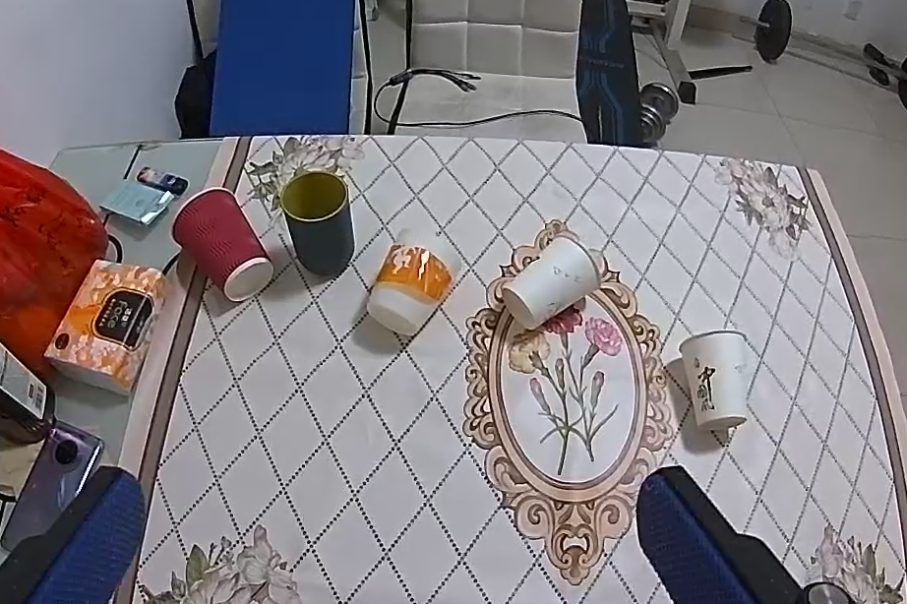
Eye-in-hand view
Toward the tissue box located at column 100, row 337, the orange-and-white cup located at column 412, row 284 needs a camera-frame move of 32.0 centimetres left, 5.4 centimetres down and 0.2 centimetres back.
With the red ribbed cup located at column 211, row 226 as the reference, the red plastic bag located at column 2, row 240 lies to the left in the picture.
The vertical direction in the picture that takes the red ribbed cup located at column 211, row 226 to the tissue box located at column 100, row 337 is down.
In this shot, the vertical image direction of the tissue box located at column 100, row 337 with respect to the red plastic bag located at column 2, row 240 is down.
